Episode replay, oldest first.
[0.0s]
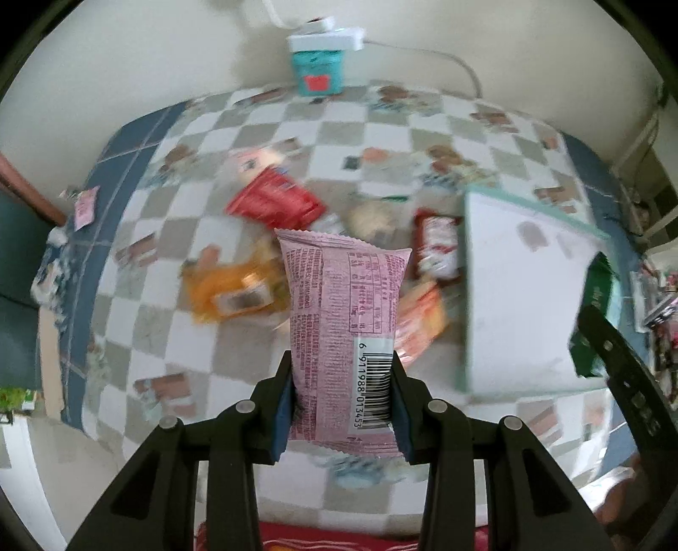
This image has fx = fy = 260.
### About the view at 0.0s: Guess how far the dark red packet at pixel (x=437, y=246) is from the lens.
Roughly 24.2 cm.

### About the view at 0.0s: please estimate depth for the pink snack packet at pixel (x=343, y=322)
Looks like 9.3 cm.

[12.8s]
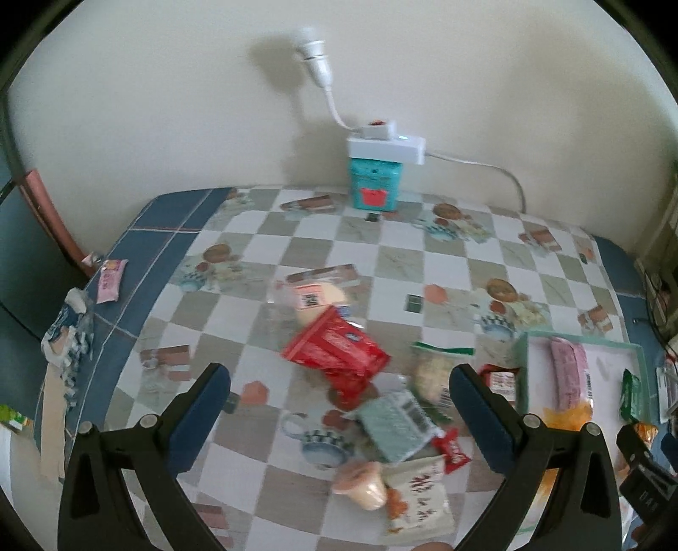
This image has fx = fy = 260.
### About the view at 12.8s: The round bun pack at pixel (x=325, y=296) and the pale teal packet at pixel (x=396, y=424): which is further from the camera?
Looks like the round bun pack.

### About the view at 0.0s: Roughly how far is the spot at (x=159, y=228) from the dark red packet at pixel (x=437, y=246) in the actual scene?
Best guess: 35.6 cm.

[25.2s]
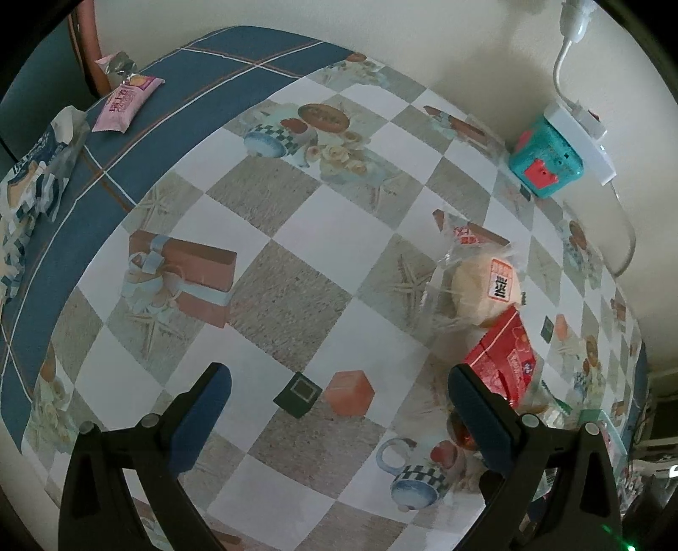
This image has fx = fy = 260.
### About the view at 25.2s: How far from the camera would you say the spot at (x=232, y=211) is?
Depth: 16.7 cm.

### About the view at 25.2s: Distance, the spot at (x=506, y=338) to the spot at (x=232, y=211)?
About 20.1 cm apart.

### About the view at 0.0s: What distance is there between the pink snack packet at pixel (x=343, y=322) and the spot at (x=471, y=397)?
Straight line: 21.0 cm.

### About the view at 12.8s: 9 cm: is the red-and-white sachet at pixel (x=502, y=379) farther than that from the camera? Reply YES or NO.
YES.

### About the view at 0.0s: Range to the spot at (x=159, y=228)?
Around 29.5 cm.

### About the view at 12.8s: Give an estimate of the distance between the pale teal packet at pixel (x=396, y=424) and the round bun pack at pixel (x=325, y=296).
14.7 cm or so.

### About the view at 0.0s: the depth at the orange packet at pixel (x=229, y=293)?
21.9 cm from the camera.

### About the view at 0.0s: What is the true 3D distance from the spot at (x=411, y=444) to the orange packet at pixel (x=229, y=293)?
Around 20.0 cm.

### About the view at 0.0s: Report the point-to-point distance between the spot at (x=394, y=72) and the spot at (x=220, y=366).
Best guess: 54.4 cm.

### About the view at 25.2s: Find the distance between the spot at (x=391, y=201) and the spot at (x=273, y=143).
Just about 11.0 cm.

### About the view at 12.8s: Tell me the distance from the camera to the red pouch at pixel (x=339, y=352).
The camera is 23.6 cm from the red pouch at pixel (x=339, y=352).

